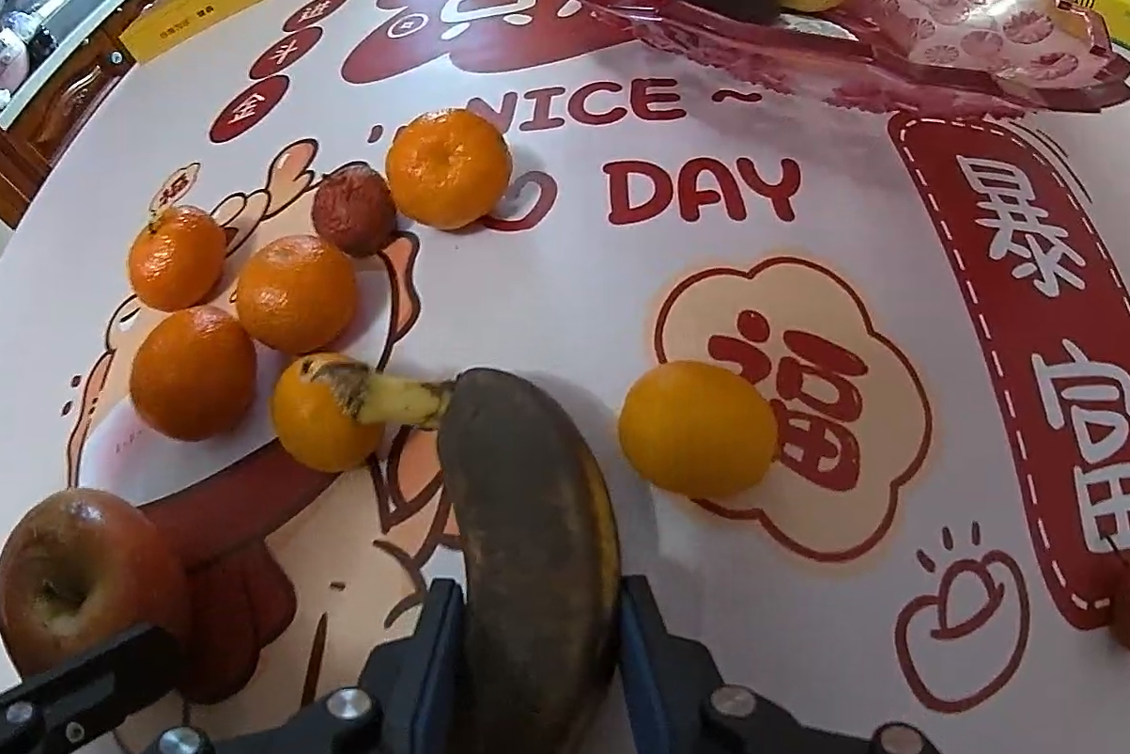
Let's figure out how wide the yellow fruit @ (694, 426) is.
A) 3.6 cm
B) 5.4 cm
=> A
